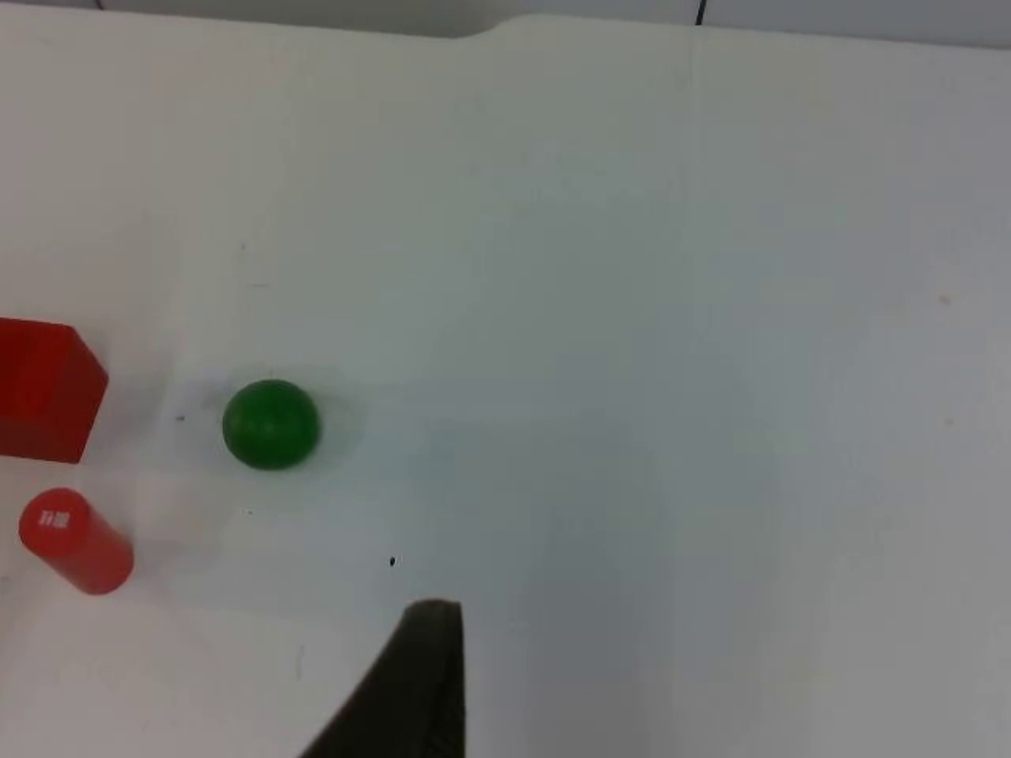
<question>Suppose a robot must pull the cylinder at (71, 542), not push it, so it lines up with the image centre. Which side of the cylinder at (71, 542) should the gripper hold, left or right?</question>
<answer>right</answer>
<question>Scanning the photo from the right edge inward, does the green ball show up earlier than the cylinder at (71, 542)?</question>
<answer>yes</answer>
<question>In a frame centered on the cube at (46, 387) with image x pointing right, is the x coordinate of the green ball positive or negative?</question>
<answer>positive</answer>
<question>Starting from the centre of the picture, which direction leads away from the cube at (46, 387), right or left?</question>
<answer>right</answer>
